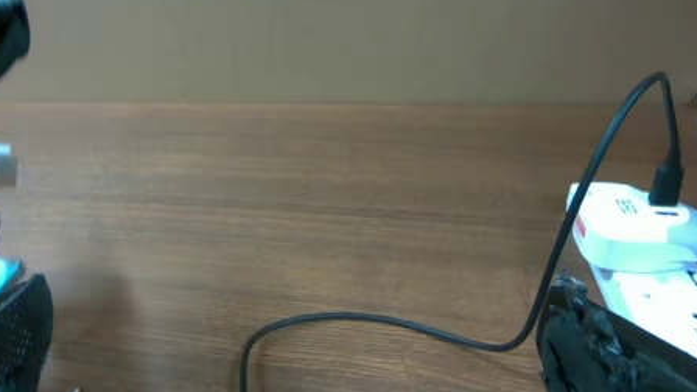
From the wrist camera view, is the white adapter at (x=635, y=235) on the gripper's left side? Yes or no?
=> No.
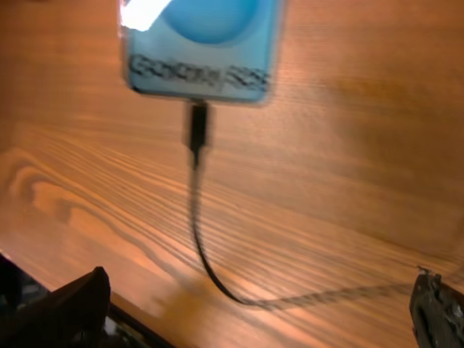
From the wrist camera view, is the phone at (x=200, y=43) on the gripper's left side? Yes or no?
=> Yes.
